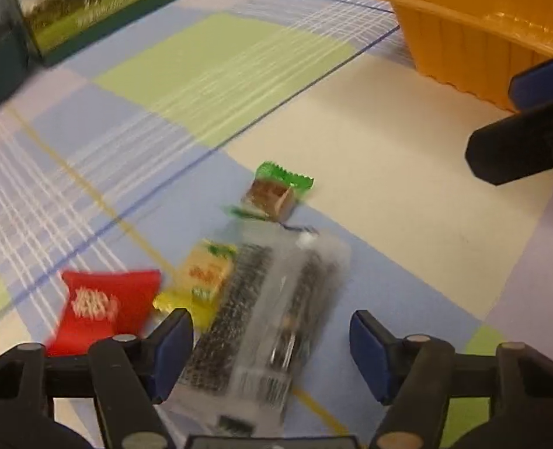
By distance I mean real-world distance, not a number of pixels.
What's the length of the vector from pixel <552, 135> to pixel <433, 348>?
6.8 centimetres

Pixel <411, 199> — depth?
21.2 centimetres

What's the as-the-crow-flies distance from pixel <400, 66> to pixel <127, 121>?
20.2 centimetres

